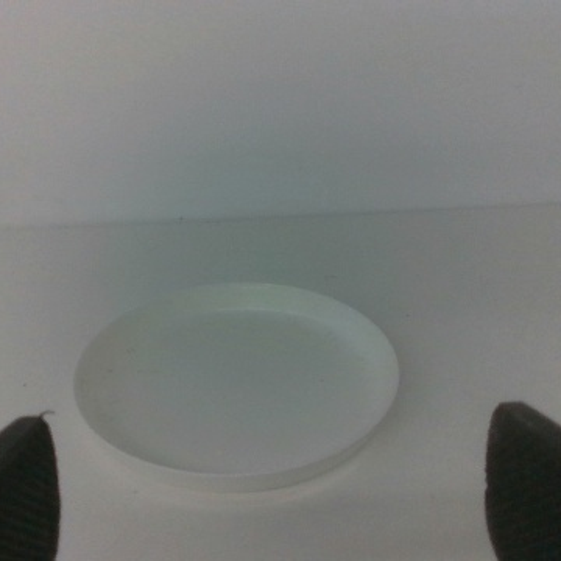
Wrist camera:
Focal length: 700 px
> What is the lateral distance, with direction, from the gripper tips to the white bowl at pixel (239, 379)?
left: 0.9 cm
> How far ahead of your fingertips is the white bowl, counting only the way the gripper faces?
27.9 cm
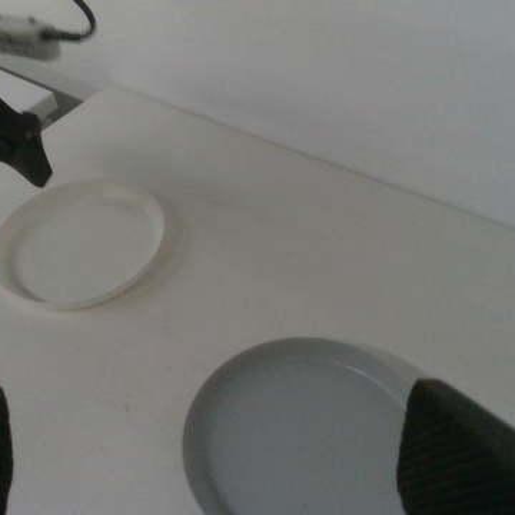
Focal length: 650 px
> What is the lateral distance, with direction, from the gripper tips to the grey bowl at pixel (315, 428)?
right: 10.3 cm
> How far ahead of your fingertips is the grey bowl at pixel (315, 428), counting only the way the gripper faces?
32.7 cm
